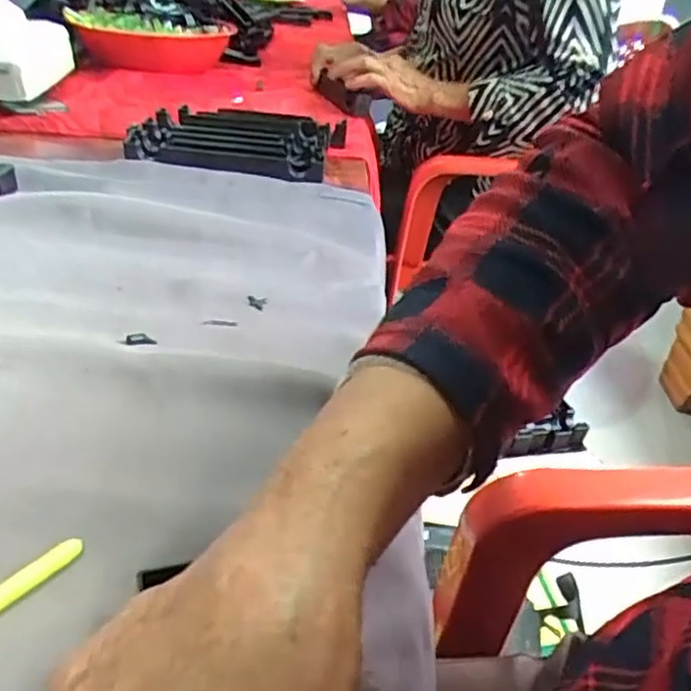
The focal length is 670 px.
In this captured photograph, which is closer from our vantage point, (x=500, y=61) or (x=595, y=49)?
(x=595, y=49)

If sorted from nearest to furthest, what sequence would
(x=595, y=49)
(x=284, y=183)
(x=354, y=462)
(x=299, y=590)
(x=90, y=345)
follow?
(x=299, y=590)
(x=354, y=462)
(x=90, y=345)
(x=284, y=183)
(x=595, y=49)

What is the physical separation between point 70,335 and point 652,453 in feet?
4.100

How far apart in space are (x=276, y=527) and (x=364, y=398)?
4.9cm

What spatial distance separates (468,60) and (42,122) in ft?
1.869

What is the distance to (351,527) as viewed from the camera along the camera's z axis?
6.89 inches

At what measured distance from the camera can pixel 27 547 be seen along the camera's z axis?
28.3cm

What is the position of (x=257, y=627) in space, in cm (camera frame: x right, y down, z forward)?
(-2.0, 6.6, 15.7)

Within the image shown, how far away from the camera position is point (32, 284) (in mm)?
459

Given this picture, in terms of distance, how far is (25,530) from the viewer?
0.290 m

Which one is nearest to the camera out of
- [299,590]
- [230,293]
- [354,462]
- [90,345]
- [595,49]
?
[299,590]

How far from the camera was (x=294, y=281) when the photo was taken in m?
0.492

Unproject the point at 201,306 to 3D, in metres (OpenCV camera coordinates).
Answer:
(-0.098, -0.026, 0.456)

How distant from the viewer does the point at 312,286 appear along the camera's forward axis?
491 millimetres

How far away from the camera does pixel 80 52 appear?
97.4cm

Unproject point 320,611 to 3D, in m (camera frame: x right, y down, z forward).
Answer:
(-0.006, 0.064, 0.162)

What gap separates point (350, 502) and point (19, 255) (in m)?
0.409

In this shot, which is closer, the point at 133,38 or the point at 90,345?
the point at 90,345

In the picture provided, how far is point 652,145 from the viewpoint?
0.243 meters

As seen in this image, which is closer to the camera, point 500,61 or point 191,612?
point 191,612

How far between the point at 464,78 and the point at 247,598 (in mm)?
922

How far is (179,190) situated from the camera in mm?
594

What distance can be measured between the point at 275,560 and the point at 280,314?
307 mm
